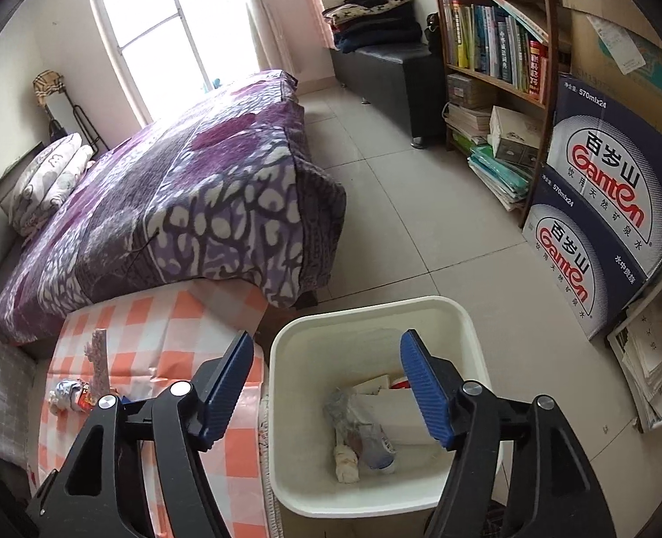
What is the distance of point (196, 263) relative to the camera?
410mm

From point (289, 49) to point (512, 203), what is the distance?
2.038m

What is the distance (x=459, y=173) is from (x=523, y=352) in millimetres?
652

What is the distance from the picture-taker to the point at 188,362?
0.309m

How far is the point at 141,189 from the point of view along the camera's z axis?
0.483 meters

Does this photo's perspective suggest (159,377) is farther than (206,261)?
No

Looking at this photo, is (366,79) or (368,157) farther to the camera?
(366,79)

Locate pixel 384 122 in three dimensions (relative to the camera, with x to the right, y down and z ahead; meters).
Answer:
(0.272, -0.745, 1.221)

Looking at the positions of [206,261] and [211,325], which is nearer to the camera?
[211,325]

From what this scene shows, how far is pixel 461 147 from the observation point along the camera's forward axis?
0.850 metres

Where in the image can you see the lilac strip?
[99,359]

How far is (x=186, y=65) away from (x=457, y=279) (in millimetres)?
2555

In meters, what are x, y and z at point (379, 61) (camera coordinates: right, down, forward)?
(0.201, -0.852, 0.862)

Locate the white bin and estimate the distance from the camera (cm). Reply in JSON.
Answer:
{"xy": [372, 315], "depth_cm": 30.3}

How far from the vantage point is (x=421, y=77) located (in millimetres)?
724

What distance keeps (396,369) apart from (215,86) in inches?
100.22

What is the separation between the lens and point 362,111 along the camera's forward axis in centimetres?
137.9

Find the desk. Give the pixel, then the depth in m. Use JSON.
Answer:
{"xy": [161, 324], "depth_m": 0.351}

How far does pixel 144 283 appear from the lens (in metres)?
0.427

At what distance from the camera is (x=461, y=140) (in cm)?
82.5
